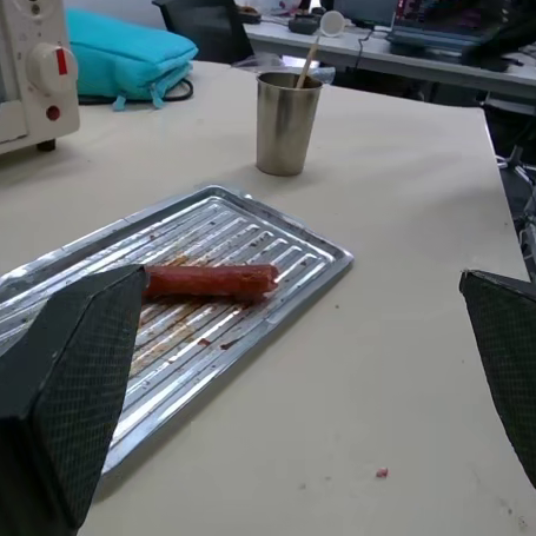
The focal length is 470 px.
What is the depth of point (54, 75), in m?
0.405
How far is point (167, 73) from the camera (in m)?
0.644
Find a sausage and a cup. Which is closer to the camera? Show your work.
Sausage: pixel (209, 282), depth ≈ 28.2 cm
Cup: pixel (285, 125), depth ≈ 42.7 cm
Comparison: 28.2 < 42.7
Closer to the camera: sausage
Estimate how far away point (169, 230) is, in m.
0.347
